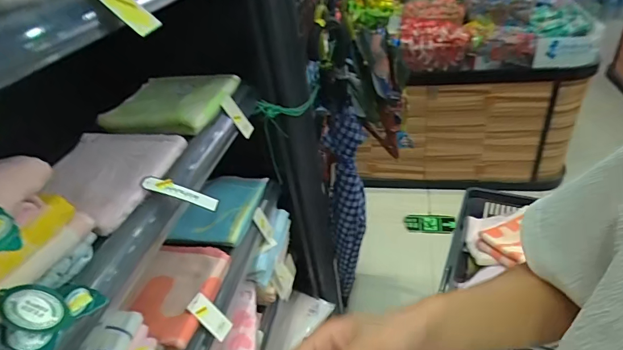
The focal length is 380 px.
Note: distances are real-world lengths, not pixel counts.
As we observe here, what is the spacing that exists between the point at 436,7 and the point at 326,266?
1.414 meters

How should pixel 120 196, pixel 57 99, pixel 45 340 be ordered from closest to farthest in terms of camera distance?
pixel 45 340 → pixel 120 196 → pixel 57 99

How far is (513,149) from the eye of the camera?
85.60 inches

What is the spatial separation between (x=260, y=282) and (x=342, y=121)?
1.393 feet

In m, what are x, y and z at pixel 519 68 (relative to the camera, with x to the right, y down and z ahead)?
(1.007, -0.515, 1.791)

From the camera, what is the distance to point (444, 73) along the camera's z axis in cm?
192.2

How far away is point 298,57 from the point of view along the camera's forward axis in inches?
32.78

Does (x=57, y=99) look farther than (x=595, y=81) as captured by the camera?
No

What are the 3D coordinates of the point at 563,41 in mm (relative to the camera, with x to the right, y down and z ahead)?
(1123, -593, 1637)

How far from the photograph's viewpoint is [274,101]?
0.791 meters

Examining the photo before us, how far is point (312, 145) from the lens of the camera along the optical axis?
3.391 ft

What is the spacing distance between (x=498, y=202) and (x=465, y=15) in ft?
4.005

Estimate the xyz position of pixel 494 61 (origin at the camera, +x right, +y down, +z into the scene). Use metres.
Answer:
(0.903, -0.560, 1.836)

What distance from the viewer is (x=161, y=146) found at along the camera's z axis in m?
0.546

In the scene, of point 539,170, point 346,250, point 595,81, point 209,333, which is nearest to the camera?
point 209,333

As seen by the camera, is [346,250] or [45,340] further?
[346,250]

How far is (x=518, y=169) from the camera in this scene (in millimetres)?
2272

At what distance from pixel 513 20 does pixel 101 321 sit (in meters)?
2.031

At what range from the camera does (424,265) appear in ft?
6.504

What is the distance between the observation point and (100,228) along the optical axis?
1.464 feet

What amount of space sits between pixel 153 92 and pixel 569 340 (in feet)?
2.261

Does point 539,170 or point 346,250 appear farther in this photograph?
point 539,170

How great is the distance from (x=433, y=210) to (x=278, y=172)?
1.657 metres
